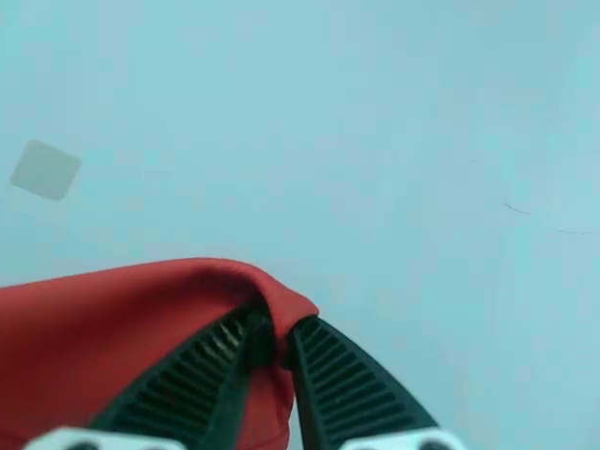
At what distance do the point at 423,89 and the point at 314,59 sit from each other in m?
0.122

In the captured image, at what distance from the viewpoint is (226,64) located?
46.6 cm

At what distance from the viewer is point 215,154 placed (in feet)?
1.538

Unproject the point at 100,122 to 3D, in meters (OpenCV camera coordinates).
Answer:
(-0.211, -0.109, 0.466)

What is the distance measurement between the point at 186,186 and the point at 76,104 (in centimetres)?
14.2

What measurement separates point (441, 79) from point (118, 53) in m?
0.344

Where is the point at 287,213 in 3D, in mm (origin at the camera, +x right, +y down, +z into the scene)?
(-14, -12, 471)

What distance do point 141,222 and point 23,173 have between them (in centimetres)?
13.3

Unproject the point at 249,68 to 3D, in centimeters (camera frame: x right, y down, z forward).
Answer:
(-5.3, -16.7, 46.7)

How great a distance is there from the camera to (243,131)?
469 mm

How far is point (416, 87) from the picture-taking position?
1.543ft

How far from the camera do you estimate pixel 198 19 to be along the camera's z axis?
463mm

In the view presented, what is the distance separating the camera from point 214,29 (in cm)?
46.4

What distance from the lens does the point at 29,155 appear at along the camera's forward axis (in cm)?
46.7

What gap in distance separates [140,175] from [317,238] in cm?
20.1

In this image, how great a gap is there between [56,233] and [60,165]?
0.236 feet

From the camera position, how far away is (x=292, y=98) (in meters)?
0.469

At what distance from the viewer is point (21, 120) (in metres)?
0.466
